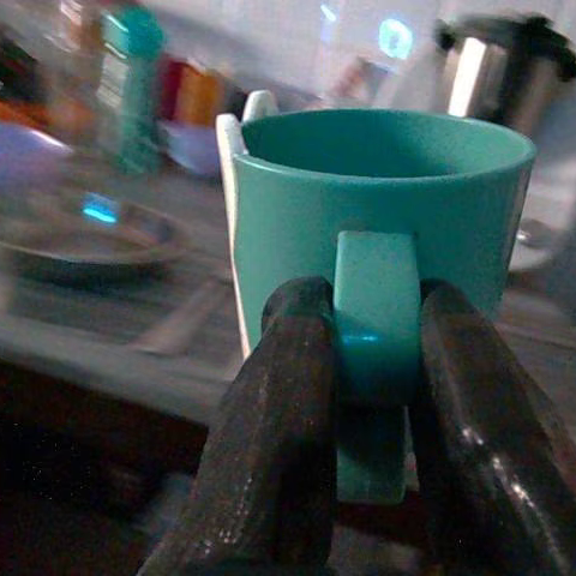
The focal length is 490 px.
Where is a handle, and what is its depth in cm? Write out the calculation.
Location: (377, 275)
Opposite edges: (376, 233), (376, 502)
Apparent size = 502 − 233 = 269 px
Physical size ≈ 5.0 cm
Distance from the camera = focal length × physical size ÷ apparent size = 490 × 5.0 ÷ 269 = 9.1 cm
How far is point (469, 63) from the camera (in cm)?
63.4
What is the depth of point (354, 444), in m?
0.086
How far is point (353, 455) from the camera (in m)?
0.087
